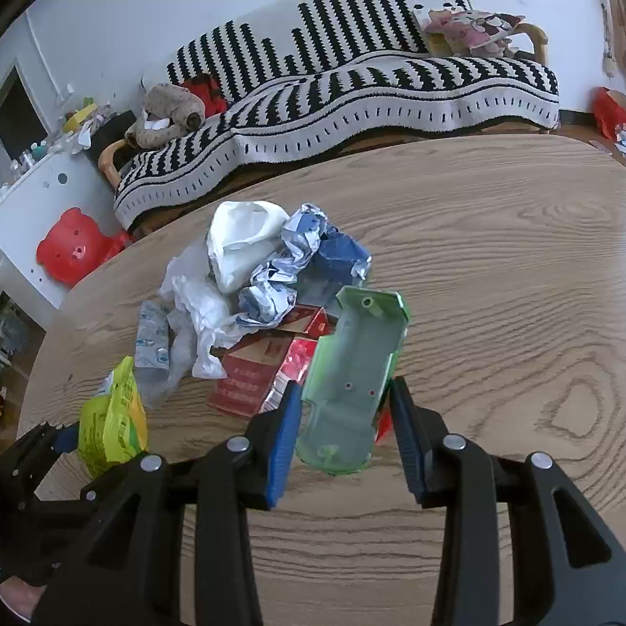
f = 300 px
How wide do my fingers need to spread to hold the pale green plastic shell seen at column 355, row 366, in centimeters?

3.4 centimeters

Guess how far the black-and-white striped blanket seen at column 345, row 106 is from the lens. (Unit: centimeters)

67.0 centimeters

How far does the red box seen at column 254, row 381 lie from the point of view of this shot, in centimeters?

17.8 centimeters

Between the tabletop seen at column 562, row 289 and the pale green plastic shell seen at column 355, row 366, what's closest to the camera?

the pale green plastic shell

